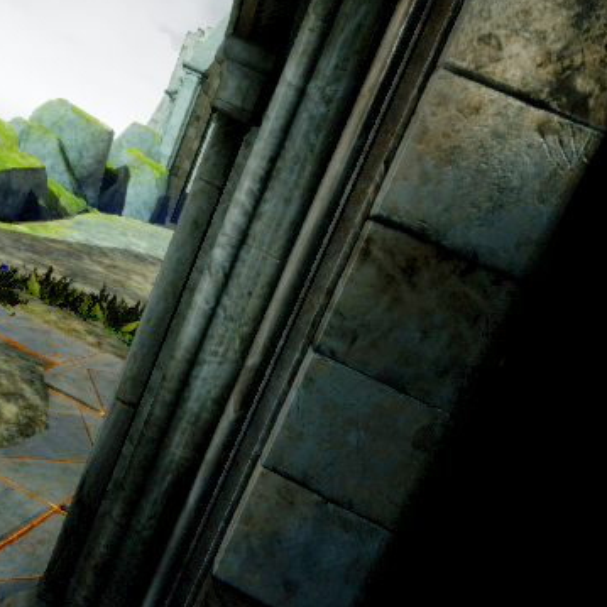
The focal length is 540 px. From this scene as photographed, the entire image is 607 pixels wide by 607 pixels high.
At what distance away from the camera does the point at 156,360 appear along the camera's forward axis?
1776 millimetres

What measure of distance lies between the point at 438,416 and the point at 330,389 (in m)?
0.25

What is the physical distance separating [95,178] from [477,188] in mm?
18184

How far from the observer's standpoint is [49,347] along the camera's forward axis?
15.3 feet

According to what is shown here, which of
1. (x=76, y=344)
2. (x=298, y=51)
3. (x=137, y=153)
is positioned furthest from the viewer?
(x=137, y=153)

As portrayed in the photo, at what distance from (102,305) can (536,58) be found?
6349 millimetres

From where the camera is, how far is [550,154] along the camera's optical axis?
3.61 ft

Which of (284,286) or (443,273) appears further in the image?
(284,286)

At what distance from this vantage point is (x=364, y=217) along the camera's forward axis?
1.24 meters

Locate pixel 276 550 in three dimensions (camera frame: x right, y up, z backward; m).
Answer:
(-0.06, -0.60, -1.26)

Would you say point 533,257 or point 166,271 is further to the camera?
point 166,271

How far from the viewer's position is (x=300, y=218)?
1455 mm

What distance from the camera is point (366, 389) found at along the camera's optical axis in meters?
1.20

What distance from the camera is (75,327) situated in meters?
5.47

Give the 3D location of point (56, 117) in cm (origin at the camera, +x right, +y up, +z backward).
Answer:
(-728, 545, -1668)

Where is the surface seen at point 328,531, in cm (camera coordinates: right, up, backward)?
(6, -54, -124)

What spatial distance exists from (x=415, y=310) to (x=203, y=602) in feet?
2.94

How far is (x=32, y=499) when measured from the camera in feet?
9.05

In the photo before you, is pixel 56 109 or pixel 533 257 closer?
pixel 533 257

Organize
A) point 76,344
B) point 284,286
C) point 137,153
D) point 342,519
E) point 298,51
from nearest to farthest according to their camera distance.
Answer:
point 342,519 < point 284,286 < point 298,51 < point 76,344 < point 137,153

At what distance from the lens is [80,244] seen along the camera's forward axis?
1136cm

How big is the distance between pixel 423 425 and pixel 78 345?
4.43 m

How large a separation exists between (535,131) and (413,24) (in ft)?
1.31
